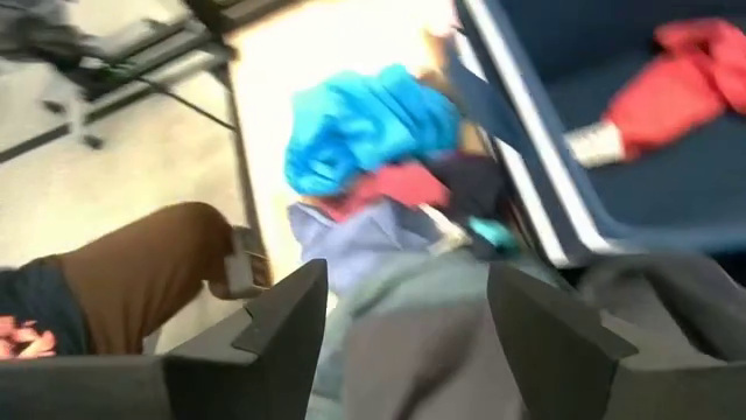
### In the camera's frame, what displacement brings the red garment at (405, 182) to where the bright-blue garment at (371, 120) is? Give left/right, up/down and forward/back.
Left: 3.4 cm, up: 6.9 cm, forward: 2.9 cm

### Does the bright-blue garment at (371, 120) measure less than 20 cm in width? (Y/N)
Y

